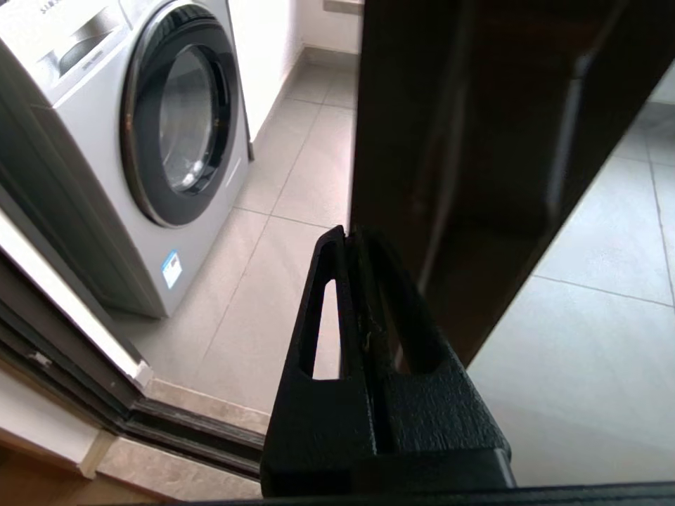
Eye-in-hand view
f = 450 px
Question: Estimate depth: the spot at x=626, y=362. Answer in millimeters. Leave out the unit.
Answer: 1263

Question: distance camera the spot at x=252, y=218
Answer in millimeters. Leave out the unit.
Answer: 1453

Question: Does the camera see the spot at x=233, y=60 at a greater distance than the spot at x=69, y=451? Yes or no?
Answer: yes

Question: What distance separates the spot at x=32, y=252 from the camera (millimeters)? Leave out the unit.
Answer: 681

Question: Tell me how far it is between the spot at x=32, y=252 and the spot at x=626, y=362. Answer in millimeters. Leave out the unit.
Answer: 1432

